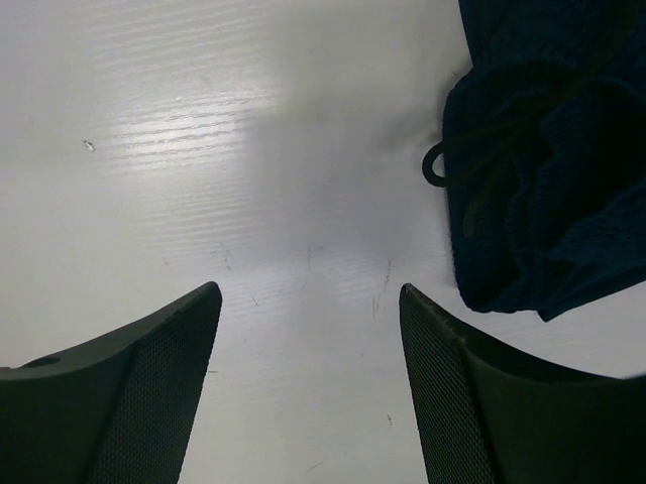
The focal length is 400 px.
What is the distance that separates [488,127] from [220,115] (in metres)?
0.15

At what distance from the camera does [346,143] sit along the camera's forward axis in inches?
9.25

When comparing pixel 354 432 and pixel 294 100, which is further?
pixel 354 432

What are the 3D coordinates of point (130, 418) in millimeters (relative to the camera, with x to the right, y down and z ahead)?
(-41, 37, 83)

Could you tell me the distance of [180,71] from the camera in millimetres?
216

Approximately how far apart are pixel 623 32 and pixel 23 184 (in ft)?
1.09

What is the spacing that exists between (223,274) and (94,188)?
9.3cm

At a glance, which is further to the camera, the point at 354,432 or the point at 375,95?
the point at 354,432

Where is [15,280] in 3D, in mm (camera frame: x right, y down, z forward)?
(-200, 23, 255)

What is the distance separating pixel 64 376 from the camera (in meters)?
0.06

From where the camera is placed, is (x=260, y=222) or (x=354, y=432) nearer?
(x=260, y=222)

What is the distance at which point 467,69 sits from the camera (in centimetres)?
22.4

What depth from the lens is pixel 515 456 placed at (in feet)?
0.21

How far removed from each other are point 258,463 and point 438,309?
0.905ft

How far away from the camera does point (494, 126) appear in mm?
210

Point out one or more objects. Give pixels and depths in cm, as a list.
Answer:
- drawstring [436,166]: 24.1 cm

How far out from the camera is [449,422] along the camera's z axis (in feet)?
0.30

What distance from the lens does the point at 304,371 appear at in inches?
11.54
